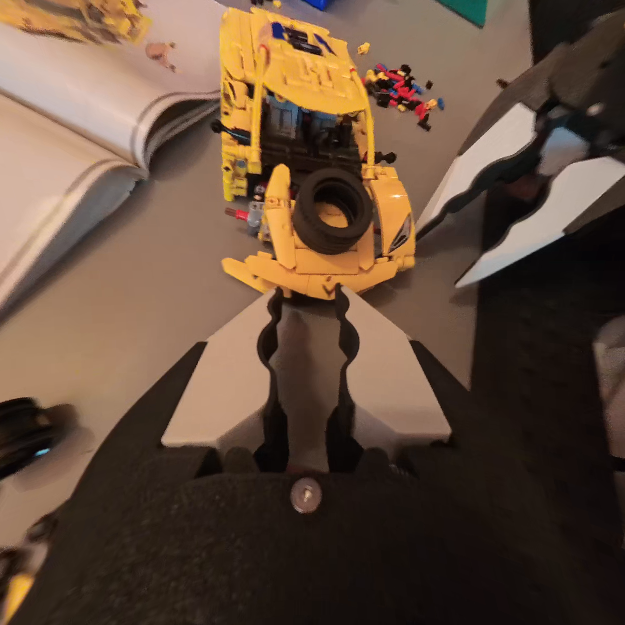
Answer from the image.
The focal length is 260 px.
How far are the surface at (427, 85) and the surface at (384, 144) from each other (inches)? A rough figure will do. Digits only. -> 6
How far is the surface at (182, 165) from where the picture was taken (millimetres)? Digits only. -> 201
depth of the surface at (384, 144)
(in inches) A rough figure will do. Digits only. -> 11
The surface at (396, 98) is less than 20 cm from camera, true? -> No.
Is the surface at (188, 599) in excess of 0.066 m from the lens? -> No.
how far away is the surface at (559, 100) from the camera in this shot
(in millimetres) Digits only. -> 154
